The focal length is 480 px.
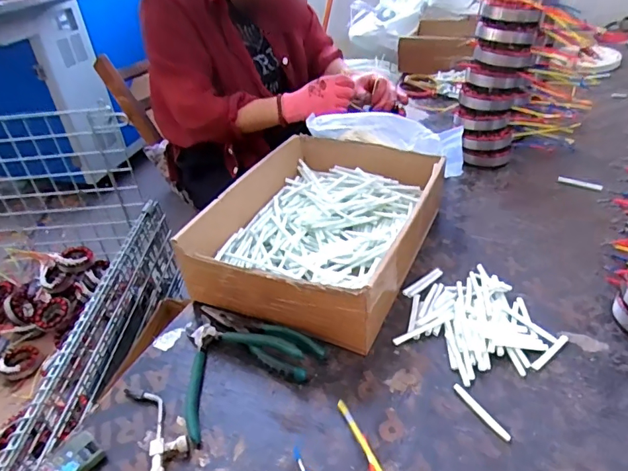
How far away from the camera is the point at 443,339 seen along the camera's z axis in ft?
1.662

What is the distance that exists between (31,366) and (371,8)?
4.676 feet

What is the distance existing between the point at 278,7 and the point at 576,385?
3.050ft

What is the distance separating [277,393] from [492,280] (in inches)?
10.97

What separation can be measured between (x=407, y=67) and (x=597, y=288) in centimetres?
80.0

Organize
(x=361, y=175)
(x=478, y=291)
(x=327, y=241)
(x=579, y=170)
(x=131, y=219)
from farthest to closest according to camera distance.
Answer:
(x=131, y=219) → (x=579, y=170) → (x=361, y=175) → (x=327, y=241) → (x=478, y=291)

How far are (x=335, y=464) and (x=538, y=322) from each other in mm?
269

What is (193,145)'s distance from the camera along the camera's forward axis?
3.472ft

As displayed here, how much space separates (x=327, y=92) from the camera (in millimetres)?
893

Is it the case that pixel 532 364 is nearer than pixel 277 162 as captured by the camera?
Yes

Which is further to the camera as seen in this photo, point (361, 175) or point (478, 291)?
point (361, 175)

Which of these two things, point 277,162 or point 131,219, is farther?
point 131,219

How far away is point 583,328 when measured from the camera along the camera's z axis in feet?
1.662

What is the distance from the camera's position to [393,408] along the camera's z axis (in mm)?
446

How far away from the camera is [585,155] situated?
0.830 m

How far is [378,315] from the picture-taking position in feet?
1.771

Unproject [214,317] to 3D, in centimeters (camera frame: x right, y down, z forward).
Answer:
(-11.4, 9.3, 54.4)

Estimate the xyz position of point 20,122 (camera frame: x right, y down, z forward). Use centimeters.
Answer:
(-64.5, -24.8, 104.7)

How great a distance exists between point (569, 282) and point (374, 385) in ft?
0.930

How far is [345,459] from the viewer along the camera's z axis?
16.07 inches

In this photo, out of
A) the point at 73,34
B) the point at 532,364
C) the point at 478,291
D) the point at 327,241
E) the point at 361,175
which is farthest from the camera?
the point at 73,34

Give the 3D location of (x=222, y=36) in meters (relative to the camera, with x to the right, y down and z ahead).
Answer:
(-0.186, -0.404, 0.963)

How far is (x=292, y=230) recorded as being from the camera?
25.27 inches
